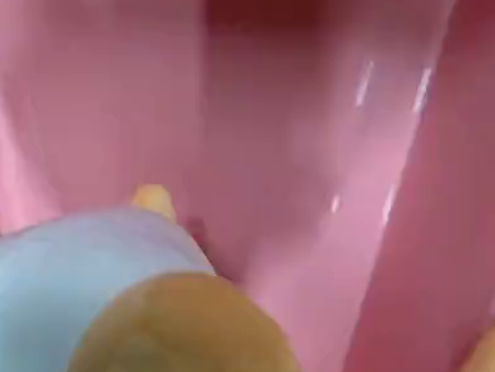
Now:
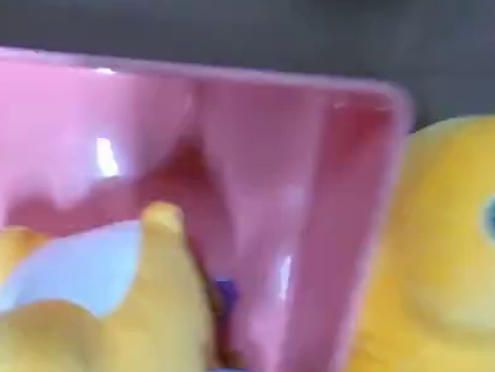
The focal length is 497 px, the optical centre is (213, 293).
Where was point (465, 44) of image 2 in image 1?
out of view
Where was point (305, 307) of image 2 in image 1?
[428, 207]
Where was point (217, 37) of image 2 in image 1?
out of view
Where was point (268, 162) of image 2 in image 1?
[391, 5]
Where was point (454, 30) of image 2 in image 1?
out of view
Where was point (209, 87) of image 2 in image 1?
out of view
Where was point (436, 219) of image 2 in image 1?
out of view
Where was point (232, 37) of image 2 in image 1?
out of view
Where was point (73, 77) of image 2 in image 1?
out of view
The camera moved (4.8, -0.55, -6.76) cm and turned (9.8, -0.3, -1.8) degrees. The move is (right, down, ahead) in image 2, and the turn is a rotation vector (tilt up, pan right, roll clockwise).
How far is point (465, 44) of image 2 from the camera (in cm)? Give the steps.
Same point in image 1: out of view, so can't triangulate
Estimated depth ≈ 27.3 cm
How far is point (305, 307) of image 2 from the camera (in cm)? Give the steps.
Same point in image 1: (428, 207)
Lens distortion: small
Corrected for the turn = (428, 207) rotated by (-9.8, 0.3, 1.8) degrees = (429, 299)
Parallax in x = 429 - 305 = 124 px
Pixels from centre = 429 - 213 = 216 px
Depth = (focal length · move right - pixels from centre · move ahead) / parallax = (497 · 4.8 - 216 · (-6.76)) / 124 = (2385.6 - (-1460.16)) / 124 = 3845.76 / 124 = 31.0 cm
